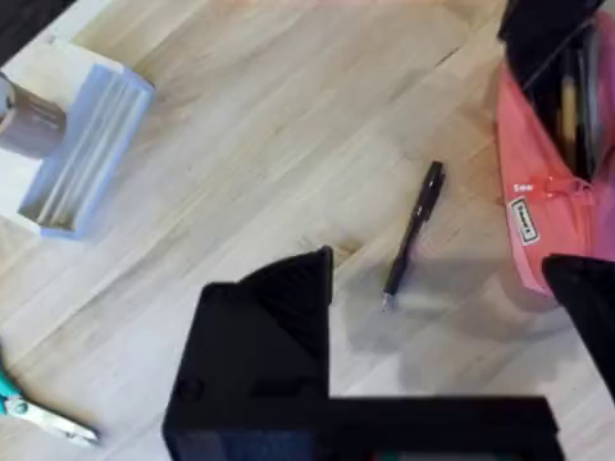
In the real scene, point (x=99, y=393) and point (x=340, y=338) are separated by 25 centimeters, point to point.
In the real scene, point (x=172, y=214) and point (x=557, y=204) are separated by 35 centimeters, point to point.
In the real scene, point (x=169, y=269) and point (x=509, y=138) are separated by 33 centimeters, point to point.
